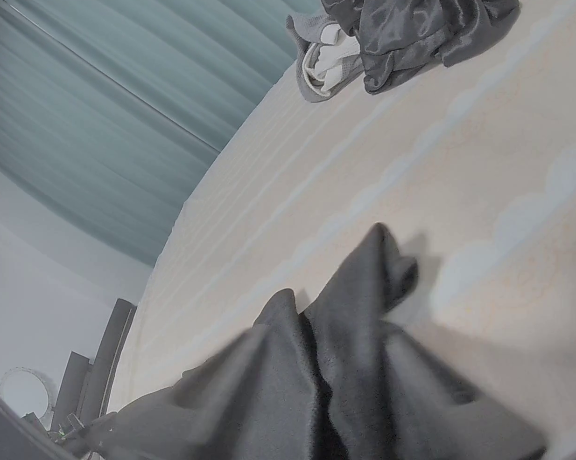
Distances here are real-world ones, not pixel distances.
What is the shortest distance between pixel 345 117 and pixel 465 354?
0.740 ft

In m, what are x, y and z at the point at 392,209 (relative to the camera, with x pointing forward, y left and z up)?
(0.123, -0.056, 0.011)

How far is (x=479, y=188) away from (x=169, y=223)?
7.048 feet

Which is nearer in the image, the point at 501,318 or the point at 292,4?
the point at 501,318

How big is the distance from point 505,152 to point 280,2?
1507 millimetres

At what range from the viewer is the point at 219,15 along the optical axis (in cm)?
101.9

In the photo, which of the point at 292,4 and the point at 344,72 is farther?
the point at 292,4

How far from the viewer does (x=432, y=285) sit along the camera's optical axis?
0.283 ft

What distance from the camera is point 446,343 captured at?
0.234 ft

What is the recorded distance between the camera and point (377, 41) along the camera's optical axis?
0.162 metres

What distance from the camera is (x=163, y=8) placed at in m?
0.954

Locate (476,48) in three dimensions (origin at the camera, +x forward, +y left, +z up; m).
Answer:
(0.104, -0.124, 0.120)

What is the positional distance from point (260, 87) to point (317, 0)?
1.986ft

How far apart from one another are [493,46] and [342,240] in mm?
169

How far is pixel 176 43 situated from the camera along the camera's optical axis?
1107mm

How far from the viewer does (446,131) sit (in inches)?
4.38

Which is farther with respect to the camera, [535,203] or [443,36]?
[443,36]

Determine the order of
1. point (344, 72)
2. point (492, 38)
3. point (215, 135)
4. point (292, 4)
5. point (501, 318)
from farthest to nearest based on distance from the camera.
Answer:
point (215, 135), point (292, 4), point (344, 72), point (492, 38), point (501, 318)

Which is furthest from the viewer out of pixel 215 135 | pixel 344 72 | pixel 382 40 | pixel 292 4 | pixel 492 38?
pixel 215 135

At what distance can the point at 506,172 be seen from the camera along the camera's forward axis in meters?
0.075

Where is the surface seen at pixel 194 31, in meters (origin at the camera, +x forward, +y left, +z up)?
(1.070, 0.567, 1.102)

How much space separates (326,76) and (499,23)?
207 mm

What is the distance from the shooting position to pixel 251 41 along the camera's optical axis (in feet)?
3.705
